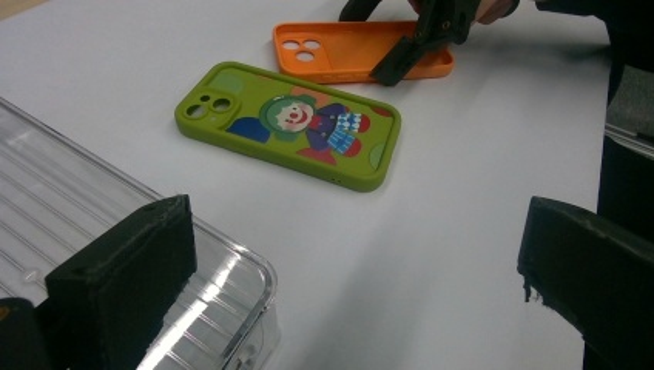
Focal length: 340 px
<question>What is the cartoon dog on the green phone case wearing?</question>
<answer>The cartoon on the green phone case isn't a dog; it's a clown-like figure with a white face and a red nose.</answer>
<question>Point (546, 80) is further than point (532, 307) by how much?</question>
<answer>About 11.9 cm</answer>
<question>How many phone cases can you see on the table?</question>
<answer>Two</answer>
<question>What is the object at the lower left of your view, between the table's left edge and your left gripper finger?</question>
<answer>A clear plastic tray</answer>
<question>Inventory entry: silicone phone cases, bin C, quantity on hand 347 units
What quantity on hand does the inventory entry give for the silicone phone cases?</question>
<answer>The entry gives 347 units on hand.</answer>
